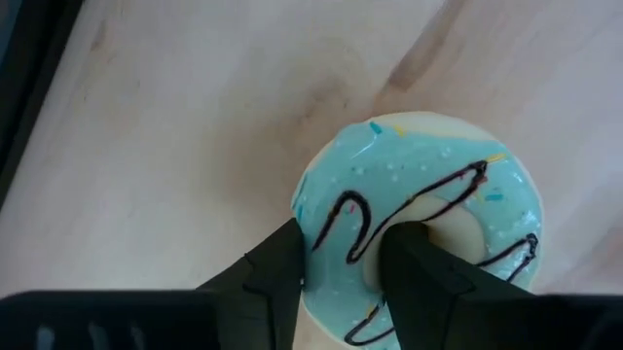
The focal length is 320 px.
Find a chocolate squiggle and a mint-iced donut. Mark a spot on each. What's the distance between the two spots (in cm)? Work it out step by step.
Chocolate squiggle: at (348, 194), depth ~ 8.8 cm
Mint-iced donut: at (412, 166), depth ~ 8.7 cm
Gap across the image ~ 1.9 cm
Depth gap = 8.8 - 8.7 = 0.1 cm
Total distance = sqrt(gap across the image**2 + depth gap**2) = sqrt(1.9**2 + 0.1**2) = 1.9 cm
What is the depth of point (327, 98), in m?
0.105
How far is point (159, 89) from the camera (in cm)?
10.5
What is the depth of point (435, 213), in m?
0.090
